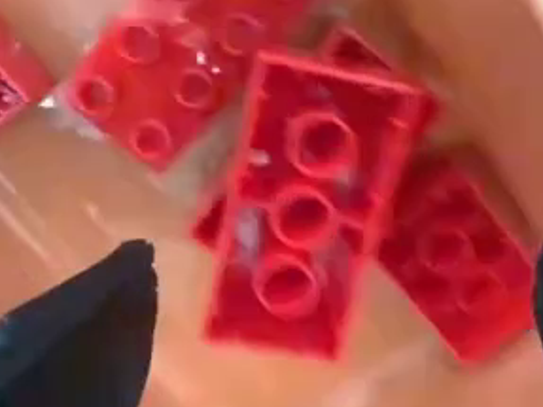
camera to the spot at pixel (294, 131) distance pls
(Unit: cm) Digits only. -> 11.9
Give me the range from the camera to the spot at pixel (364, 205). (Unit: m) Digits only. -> 0.126
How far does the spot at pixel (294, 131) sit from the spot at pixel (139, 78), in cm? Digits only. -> 4.5
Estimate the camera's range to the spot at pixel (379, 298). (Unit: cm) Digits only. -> 18.3
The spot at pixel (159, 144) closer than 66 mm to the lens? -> Nope.
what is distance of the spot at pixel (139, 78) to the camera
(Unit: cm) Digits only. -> 14.2
